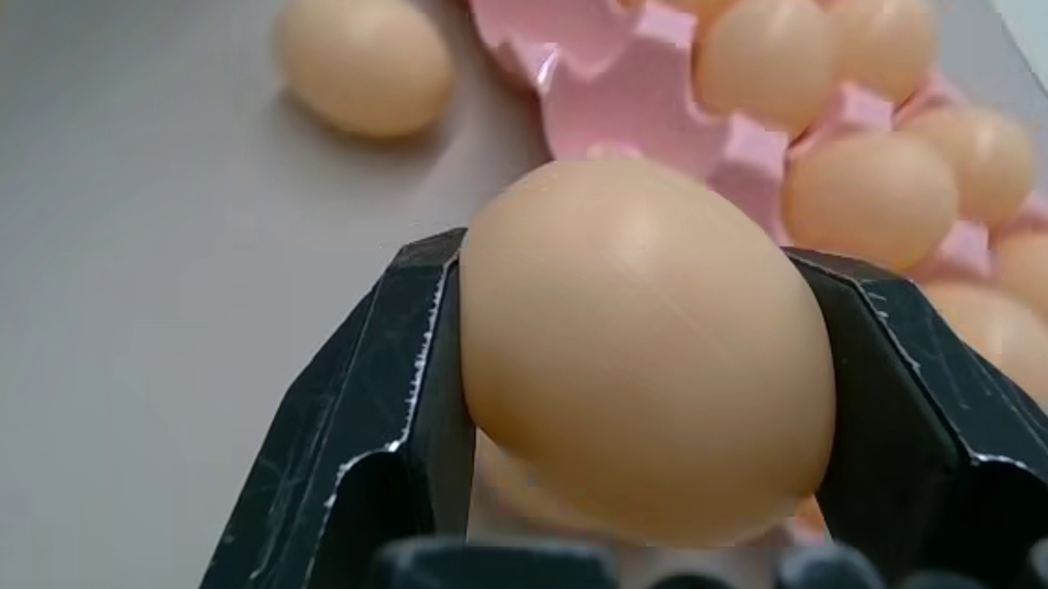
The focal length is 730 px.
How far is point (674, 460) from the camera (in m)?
0.074
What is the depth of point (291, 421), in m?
0.064
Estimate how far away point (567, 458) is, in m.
0.076
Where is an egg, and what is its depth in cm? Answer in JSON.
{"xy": [647, 360], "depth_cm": 7.4}
